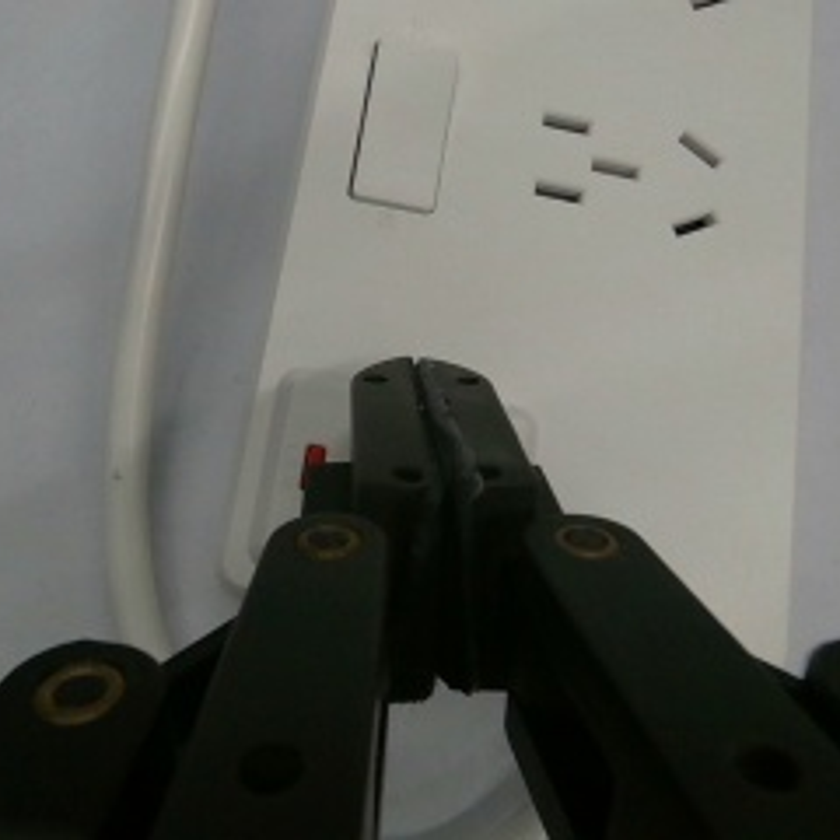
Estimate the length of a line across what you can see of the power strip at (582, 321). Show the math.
Physical size ≈ 8.5 cm
Opposite edges: (274, 307), (798, 331)
Size in the image = √((798 − 274)² + (331 − 307)²) = 525 px
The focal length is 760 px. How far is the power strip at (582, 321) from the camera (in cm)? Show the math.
Depth = focal length × physical size ÷ size in the image = 760 × 8.5 ÷ 525 = 12.3 cm
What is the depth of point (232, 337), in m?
0.14
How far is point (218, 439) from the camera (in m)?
0.14
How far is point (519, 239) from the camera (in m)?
0.12
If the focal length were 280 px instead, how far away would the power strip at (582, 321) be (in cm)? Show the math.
Depth = focal length × physical size ÷ size in the image = 280 × 8.5 ÷ 525 = 4.5 cm
